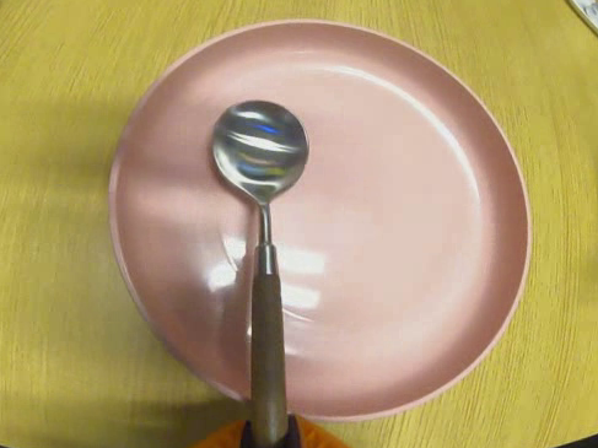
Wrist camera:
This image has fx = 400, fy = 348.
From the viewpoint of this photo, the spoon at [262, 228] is 16.4 centimetres away.
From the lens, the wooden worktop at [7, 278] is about 14.5 centimetres away.
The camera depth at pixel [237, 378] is 14.8 centimetres.
